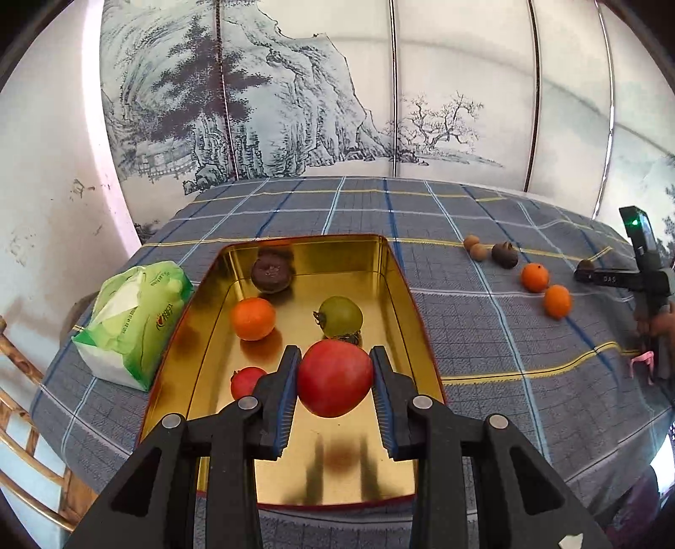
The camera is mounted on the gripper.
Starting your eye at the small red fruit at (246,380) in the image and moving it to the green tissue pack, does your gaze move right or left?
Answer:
Left
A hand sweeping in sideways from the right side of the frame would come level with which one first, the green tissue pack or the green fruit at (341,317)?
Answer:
The green fruit
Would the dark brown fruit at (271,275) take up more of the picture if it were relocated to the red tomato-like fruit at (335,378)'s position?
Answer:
Yes
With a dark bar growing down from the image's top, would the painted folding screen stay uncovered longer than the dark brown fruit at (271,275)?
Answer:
No
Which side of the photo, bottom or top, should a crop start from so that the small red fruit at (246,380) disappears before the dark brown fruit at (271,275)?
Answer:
Bottom
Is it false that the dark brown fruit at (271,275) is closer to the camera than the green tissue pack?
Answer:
Yes
